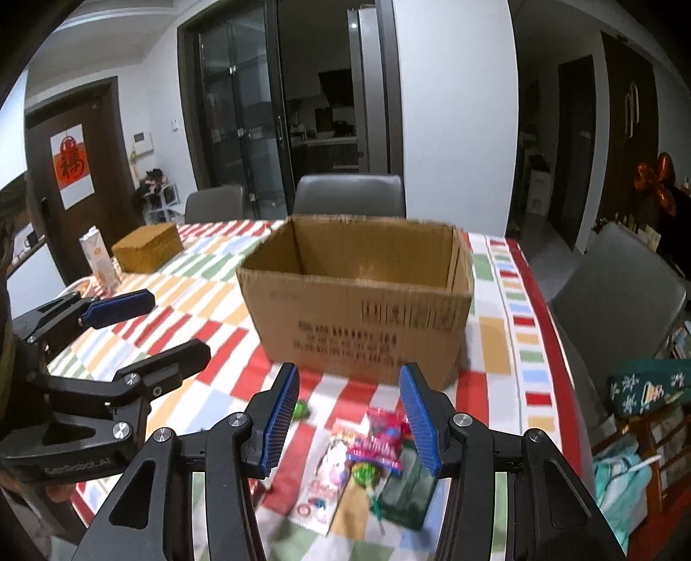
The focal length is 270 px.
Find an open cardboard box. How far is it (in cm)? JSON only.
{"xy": [358, 302], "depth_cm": 23.4}
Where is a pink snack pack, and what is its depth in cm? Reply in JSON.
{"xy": [380, 439], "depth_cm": 22.4}
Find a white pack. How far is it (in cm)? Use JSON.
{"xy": [328, 479], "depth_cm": 21.3}
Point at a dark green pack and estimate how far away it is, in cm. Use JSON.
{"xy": [406, 487], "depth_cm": 20.1}
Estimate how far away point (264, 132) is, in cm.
145.1
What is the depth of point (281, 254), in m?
0.350
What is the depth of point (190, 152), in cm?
154.7
